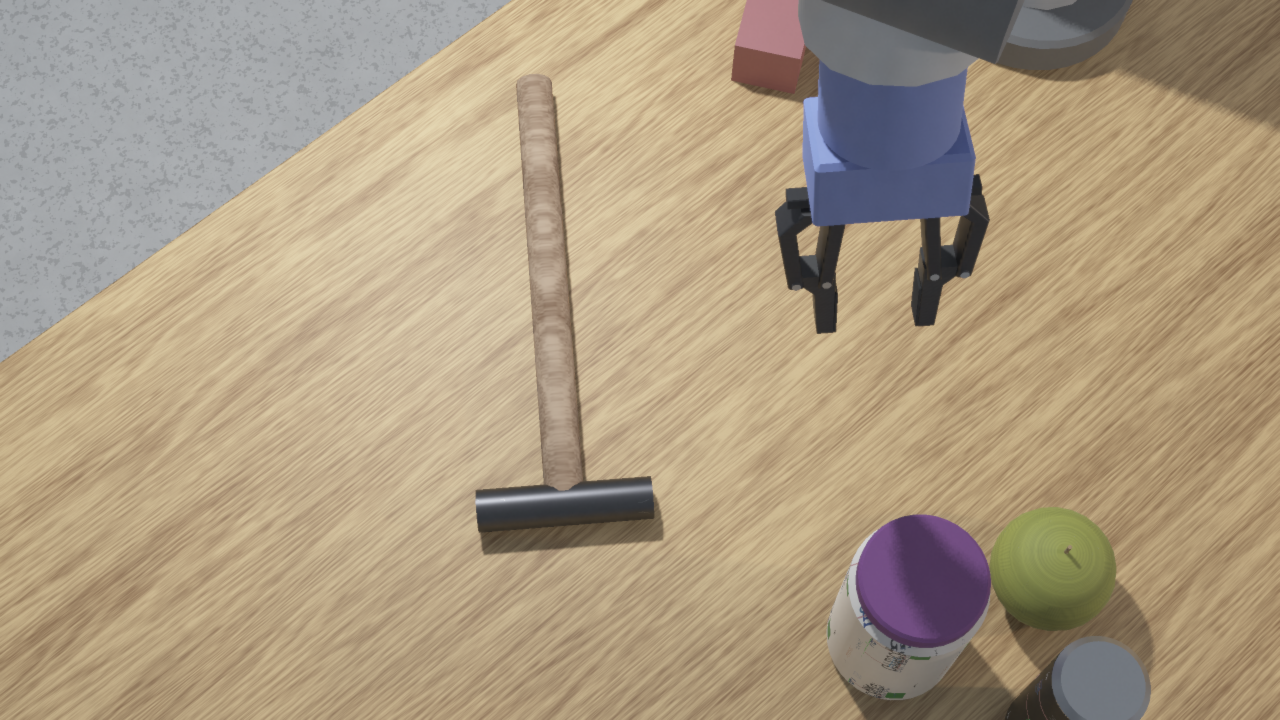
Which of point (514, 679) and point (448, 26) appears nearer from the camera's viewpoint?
point (514, 679)

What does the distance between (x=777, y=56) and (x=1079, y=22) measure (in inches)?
8.46

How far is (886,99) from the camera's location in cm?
73.3

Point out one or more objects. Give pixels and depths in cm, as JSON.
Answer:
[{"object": "hammer", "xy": [553, 356], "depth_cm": 111.2}]

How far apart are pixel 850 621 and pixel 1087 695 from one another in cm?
13.4

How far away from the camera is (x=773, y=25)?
1.19 metres

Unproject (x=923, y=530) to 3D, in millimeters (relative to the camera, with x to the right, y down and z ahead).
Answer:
(156, 94, 953)

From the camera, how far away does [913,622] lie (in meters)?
0.93

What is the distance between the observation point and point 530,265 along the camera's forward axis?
1.15m

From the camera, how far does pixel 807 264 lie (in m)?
0.86

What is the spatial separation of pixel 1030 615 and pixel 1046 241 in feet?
0.92

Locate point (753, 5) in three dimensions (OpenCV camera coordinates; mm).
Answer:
(79, -245, 1198)

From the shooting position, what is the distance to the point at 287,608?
107.1cm

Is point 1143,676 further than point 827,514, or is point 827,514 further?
point 827,514

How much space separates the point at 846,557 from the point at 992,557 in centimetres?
9.2

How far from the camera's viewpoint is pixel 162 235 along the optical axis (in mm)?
1902

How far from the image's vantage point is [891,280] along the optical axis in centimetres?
116.5

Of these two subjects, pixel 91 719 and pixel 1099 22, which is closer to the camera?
pixel 91 719
